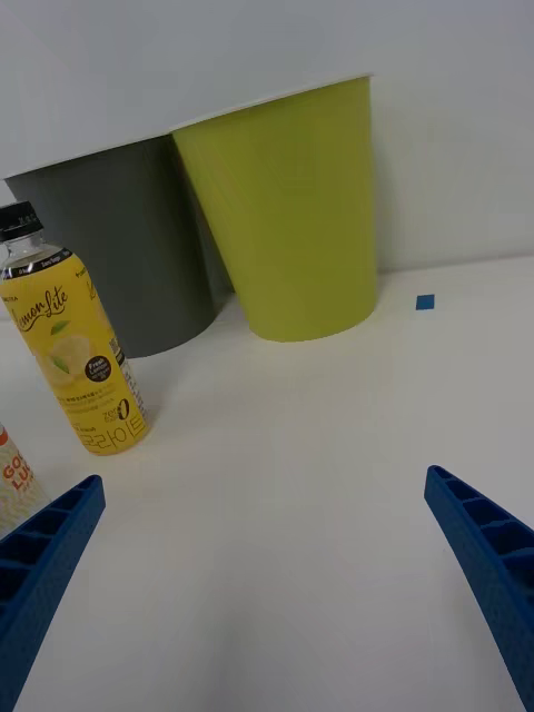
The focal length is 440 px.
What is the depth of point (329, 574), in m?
0.236
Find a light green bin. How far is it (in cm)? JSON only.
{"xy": [289, 206], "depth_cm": 39.4}
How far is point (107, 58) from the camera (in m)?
0.522
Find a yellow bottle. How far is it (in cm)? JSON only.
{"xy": [52, 300], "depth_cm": 31.0}
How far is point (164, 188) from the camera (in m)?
0.464
